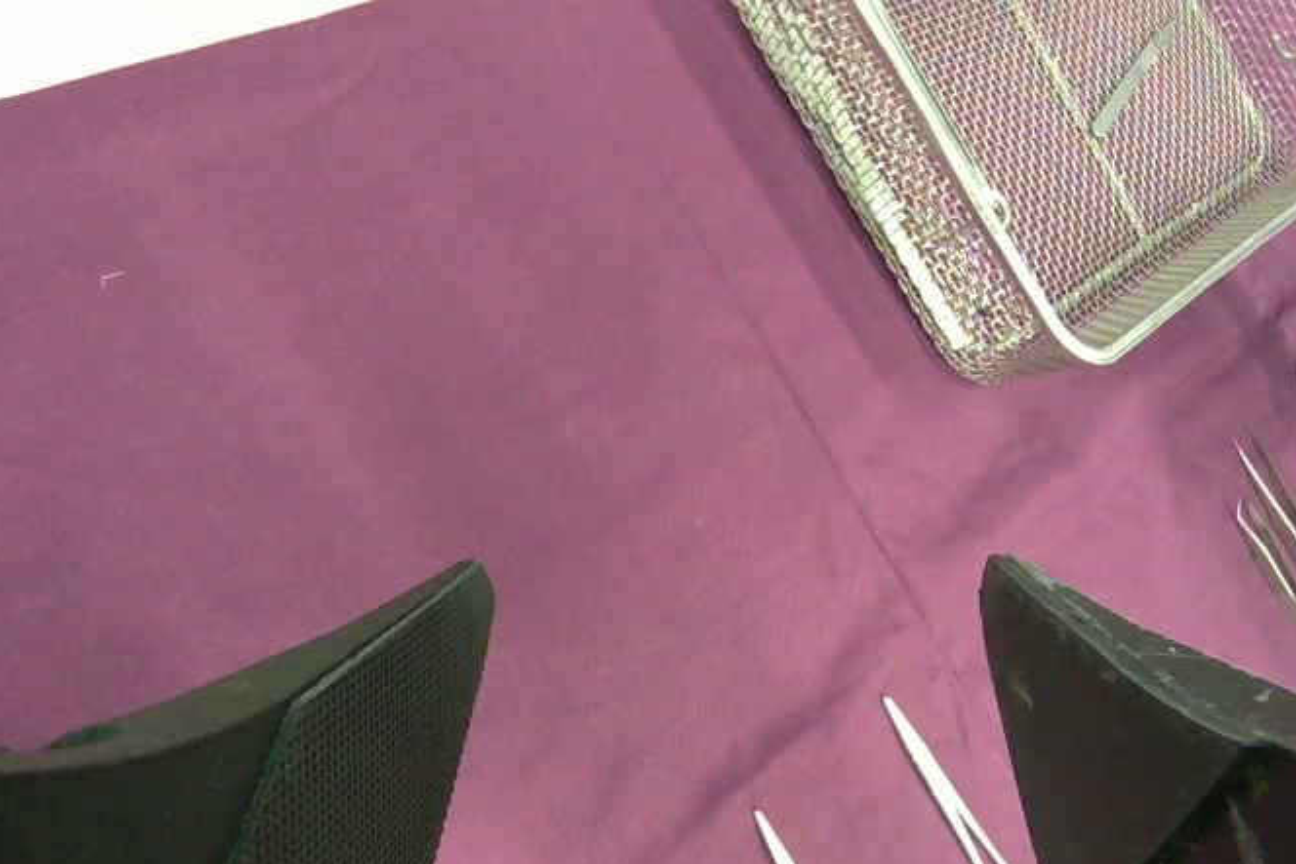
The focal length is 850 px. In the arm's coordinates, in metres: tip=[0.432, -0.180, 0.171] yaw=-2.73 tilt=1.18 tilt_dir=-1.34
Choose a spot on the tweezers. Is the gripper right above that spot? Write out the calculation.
Tweezers: pixel (937, 781)
Where the gripper would land: (561, 636)
Error right in the image ≈ 0.151 m
Error up in the image ≈ -0.051 m
Image right, in the arm's axes = (cos(yaw), sin(yaw)) = (cos(-2.73), sin(-2.73)) = (-0.916, -0.400)
Image up, in the arm's axes = (-sin(yaw), cos(yaw)) = (0.400, -0.916)
Move = error right × image right + error up × image up = 0.151 × (-0.916, -0.400) + (-0.051) × (0.400, -0.916) = (-0.159, -0.014) m
Target = tip + move = (0.432, -0.180) + (-0.159, -0.014) = (0.273, -0.194) m
Distance to move = √((-0.159)² + (-0.014)²) = 0.160 m
Lined up (within 0.02 m)? 0.160 ≥ 0.02, so no
